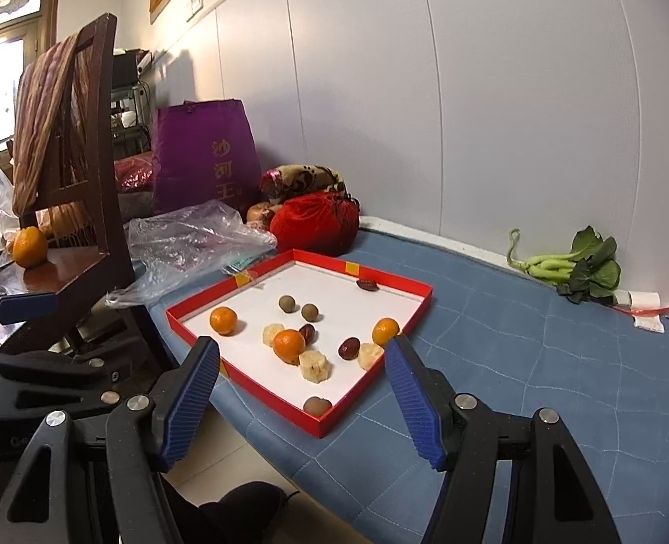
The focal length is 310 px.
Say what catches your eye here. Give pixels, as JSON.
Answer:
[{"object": "red-rimmed white tray", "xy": [422, 304]}]

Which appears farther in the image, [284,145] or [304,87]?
[284,145]

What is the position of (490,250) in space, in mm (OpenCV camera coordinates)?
(297, -38, 530)

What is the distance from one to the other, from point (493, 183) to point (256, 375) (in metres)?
0.484

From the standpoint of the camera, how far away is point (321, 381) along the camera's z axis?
0.964 ft

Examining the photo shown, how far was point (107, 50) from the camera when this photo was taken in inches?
12.95

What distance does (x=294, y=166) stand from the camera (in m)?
0.592

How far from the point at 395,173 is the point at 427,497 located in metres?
0.573

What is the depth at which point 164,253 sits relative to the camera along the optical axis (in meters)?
0.498

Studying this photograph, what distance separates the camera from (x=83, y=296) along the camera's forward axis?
0.359m

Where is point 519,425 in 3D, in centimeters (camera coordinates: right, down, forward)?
(5.6, 4.5, 7.1)

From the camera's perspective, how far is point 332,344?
34.3 centimetres

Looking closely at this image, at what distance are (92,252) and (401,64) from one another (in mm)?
689

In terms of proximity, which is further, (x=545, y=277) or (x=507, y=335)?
(x=545, y=277)

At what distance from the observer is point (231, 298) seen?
0.436 m

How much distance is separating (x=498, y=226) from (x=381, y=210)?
26.5 cm

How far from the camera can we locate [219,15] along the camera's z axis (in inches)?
28.72

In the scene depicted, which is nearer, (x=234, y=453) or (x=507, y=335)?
(x=507, y=335)
